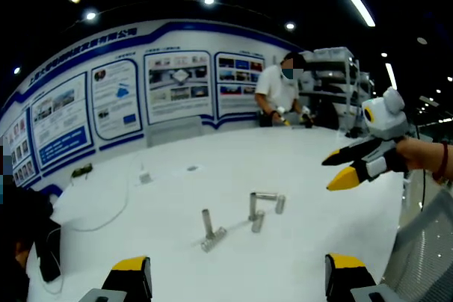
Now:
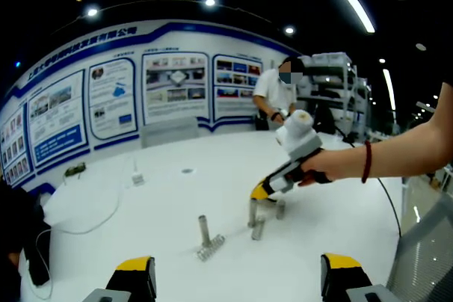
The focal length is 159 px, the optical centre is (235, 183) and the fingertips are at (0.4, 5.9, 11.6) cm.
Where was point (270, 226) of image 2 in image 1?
[269, 220]
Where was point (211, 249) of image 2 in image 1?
[214, 240]
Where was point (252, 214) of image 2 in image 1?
[252, 208]
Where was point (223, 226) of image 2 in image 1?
[225, 219]
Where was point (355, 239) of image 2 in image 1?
[353, 233]
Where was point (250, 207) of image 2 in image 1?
[250, 201]
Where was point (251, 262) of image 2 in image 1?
[251, 253]
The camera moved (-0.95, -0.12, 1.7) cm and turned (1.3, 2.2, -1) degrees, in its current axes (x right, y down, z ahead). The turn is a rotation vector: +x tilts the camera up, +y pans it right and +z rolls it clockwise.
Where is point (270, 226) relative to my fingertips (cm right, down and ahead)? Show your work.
Match in image 1: (269, 220)
Lens distortion: small
Corrected for the turn = (269, 220) rotated by (-1.3, -2.2, 1) degrees = (262, 224)
Shift in x = 262 - 270 = -8 px, too small to triangulate
Depth ≈ 28.3 cm
Right of the camera ≈ 6.5 cm
Down from the camera ≈ 8.1 cm
Offset = (right, down, depth) - fingertips = (6.5, 8.1, 28.3) - (0.4, 5.9, 11.6) = (6.1, 2.2, 16.7) cm
Would the fingertips close on that exact spot? no
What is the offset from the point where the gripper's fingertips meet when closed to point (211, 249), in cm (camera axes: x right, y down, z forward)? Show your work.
Match in image 1: (214, 240)
Lens distortion: small
Corrected for the turn = (214, 240) rotated by (-1.3, -2.2, 1) degrees = (207, 244)
Shift in y = 244 - 249 = -5 px, too small to triangulate
Depth ≈ 23.6 cm
Right of the camera ≈ -3.8 cm
Down from the camera ≈ 10.5 cm
Offset = (right, down, depth) - fingertips = (-3.8, 10.5, 23.6) - (0.4, 5.9, 11.6) = (-4.2, 4.6, 12.0) cm
Would the fingertips close on that exact spot? no
